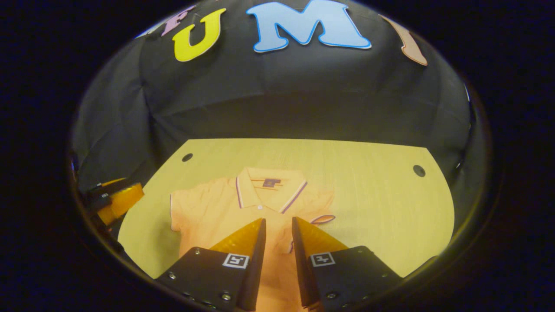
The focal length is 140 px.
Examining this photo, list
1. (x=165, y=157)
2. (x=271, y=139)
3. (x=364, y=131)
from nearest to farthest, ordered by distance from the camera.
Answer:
(x=364, y=131), (x=271, y=139), (x=165, y=157)

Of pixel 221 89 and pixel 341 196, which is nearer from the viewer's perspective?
pixel 341 196

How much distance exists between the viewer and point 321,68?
29.7cm

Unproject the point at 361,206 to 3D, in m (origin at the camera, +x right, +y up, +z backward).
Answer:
(0.175, -0.111, -0.239)

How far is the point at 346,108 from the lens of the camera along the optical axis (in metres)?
0.358

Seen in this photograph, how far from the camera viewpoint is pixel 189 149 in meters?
0.535

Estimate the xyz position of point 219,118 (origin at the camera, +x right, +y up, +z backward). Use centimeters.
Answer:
(-22.7, 18.4, -48.7)

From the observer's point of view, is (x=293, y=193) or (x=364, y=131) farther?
(x=364, y=131)

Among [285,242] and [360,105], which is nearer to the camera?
[285,242]

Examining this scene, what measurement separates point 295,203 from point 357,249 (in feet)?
0.722

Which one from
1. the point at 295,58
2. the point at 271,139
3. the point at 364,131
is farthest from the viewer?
the point at 271,139

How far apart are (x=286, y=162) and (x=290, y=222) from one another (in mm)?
194

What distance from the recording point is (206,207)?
0.286m

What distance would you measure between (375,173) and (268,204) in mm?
286

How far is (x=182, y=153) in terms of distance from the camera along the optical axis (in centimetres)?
51.6

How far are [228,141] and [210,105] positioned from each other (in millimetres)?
182

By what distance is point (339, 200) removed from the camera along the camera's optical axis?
264 millimetres

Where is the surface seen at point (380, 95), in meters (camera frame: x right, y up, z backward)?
(0.309, 0.219, -0.293)

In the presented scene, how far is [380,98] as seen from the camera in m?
0.297

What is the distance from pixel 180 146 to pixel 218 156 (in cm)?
35.5

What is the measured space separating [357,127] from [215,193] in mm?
468

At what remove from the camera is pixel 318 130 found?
435 mm

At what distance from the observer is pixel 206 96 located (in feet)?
1.406
